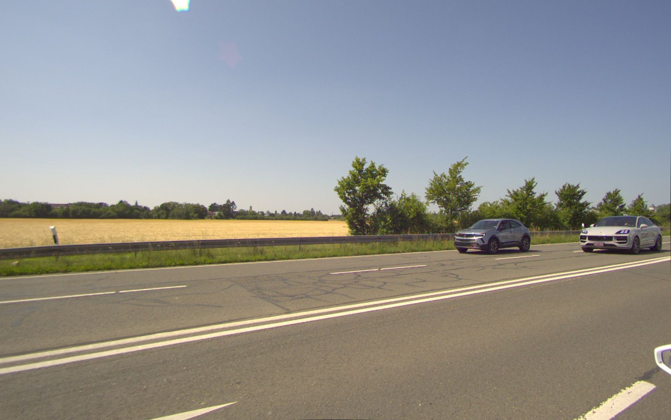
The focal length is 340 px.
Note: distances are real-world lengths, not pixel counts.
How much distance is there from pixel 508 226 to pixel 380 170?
8.97 metres

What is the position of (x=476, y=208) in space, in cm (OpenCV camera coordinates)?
(1213, -33, 3005)

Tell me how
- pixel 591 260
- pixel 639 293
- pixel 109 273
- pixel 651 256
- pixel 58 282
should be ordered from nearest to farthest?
pixel 639 293 < pixel 58 282 < pixel 109 273 < pixel 591 260 < pixel 651 256

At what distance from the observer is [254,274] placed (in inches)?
337

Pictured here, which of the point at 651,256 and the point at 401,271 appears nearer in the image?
the point at 401,271

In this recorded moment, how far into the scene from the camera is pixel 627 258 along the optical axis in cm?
1176

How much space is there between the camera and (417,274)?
8370 mm

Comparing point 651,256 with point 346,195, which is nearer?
point 651,256

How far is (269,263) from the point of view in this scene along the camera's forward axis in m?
11.2

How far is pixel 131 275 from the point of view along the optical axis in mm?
8585

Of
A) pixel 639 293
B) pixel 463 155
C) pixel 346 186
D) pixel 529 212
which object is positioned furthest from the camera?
pixel 529 212

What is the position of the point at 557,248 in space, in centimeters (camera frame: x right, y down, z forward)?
(1023, 160, 1606)

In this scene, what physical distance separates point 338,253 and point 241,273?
5.91 metres

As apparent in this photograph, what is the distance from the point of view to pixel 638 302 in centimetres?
577

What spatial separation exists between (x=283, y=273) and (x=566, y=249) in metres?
13.8

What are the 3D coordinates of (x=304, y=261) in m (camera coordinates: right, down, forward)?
(-1.11, 1.54, 11.34)

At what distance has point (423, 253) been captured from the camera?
13867 millimetres

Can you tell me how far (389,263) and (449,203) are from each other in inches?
732

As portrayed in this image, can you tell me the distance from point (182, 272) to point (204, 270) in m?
0.54

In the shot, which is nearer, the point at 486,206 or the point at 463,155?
the point at 463,155

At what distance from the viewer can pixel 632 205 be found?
4944 cm

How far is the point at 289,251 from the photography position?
13.7m

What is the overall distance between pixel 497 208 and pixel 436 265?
76.0 feet
